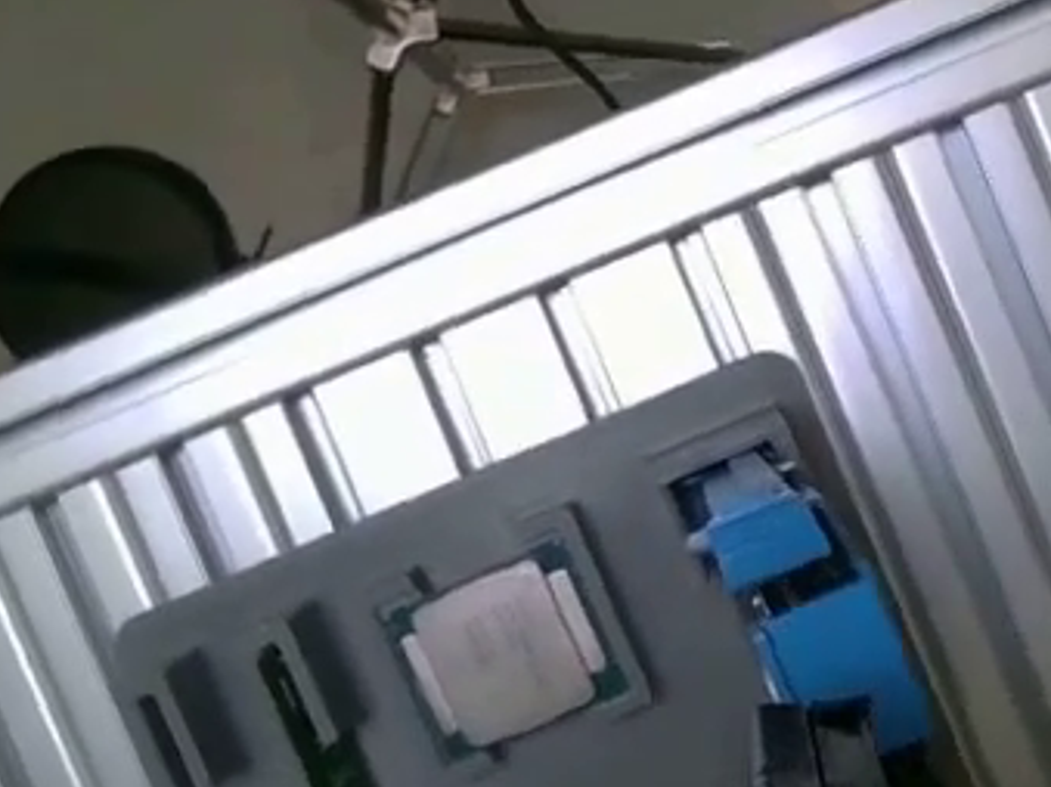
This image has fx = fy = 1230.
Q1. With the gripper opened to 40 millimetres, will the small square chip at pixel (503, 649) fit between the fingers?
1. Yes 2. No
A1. 2

